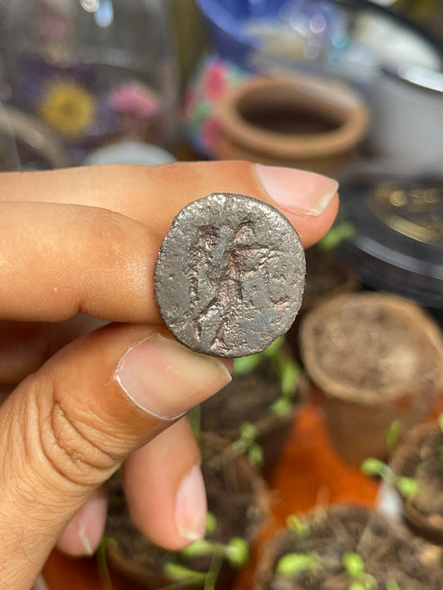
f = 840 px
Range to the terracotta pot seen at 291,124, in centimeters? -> Approximately 47.1 centimeters.
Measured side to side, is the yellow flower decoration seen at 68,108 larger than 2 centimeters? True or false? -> True
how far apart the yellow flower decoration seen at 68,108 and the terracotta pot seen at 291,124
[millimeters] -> Roughly 123 millimeters in a straight line.
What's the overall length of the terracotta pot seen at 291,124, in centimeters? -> around 8.0 centimeters
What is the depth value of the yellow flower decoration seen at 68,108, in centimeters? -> Around 45.3 centimeters.
